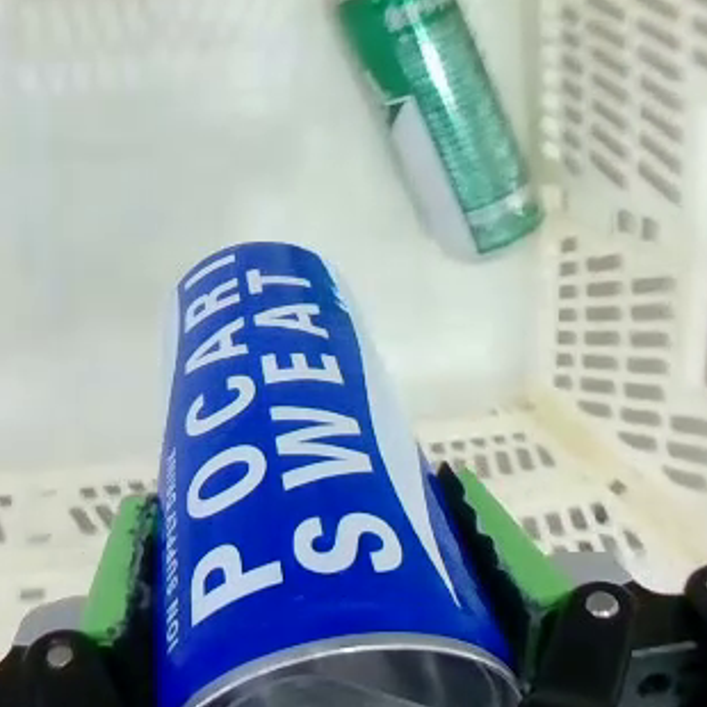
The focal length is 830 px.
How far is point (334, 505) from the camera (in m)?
0.112
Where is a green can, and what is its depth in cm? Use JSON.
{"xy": [441, 108], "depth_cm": 33.8}
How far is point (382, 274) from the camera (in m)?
0.402
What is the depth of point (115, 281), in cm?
38.1
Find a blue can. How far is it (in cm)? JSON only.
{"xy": [299, 461], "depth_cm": 12.1}
